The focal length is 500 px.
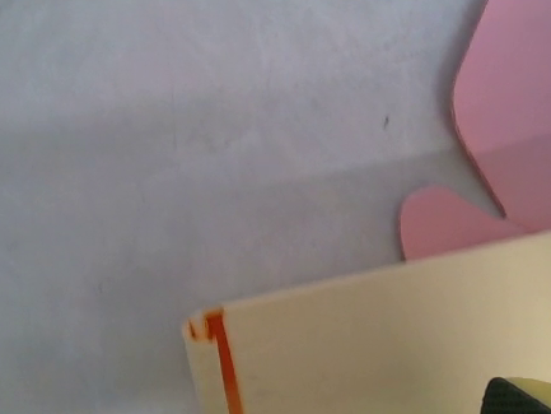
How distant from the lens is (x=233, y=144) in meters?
0.153

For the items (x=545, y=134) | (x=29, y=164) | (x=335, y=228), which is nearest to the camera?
(x=29, y=164)

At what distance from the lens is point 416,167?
168 mm

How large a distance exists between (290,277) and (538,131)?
104 millimetres

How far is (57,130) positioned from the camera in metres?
0.140

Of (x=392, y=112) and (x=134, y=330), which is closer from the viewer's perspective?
(x=134, y=330)

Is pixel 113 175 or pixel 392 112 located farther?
pixel 392 112

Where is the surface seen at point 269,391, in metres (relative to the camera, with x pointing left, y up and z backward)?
(0.002, -0.054, -0.144)

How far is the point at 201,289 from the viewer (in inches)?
5.66

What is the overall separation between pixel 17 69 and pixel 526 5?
0.177m

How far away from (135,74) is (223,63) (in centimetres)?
2.8

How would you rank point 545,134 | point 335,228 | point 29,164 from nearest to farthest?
1. point 29,164
2. point 335,228
3. point 545,134

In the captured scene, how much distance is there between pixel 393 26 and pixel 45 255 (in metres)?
0.135

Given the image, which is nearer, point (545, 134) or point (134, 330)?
point (134, 330)

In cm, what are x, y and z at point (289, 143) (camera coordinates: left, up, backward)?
(-0.4, 2.0, -15.8)

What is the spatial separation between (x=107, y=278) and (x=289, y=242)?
2.15 inches

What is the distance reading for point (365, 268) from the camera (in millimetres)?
158

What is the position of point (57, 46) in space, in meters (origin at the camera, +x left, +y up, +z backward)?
(0.065, 0.048, -0.144)

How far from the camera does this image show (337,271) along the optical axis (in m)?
0.156

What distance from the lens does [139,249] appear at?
0.463ft

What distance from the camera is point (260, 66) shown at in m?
0.160

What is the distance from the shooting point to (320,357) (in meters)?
0.148
